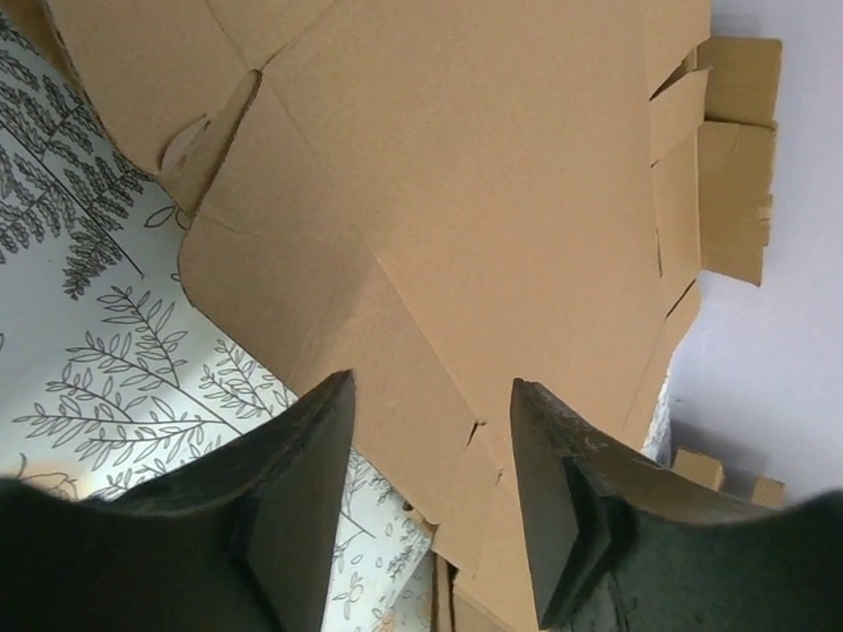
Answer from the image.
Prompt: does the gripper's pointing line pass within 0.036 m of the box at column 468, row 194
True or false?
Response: True

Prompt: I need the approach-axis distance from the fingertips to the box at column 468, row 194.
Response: 0.102 m

